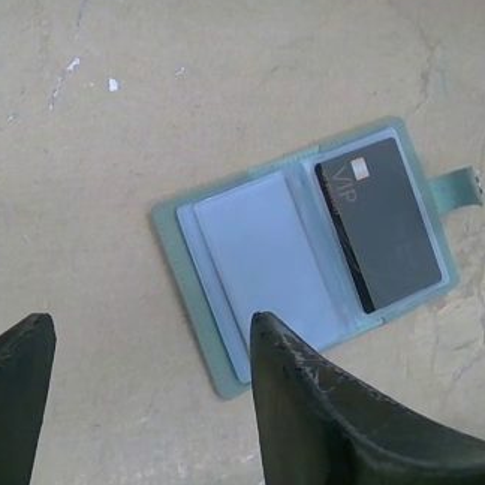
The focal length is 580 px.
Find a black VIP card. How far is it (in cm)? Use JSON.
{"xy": [365, 184], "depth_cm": 31.7}
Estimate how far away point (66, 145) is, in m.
0.287
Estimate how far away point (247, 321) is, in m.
0.294
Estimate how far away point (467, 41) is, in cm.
35.7
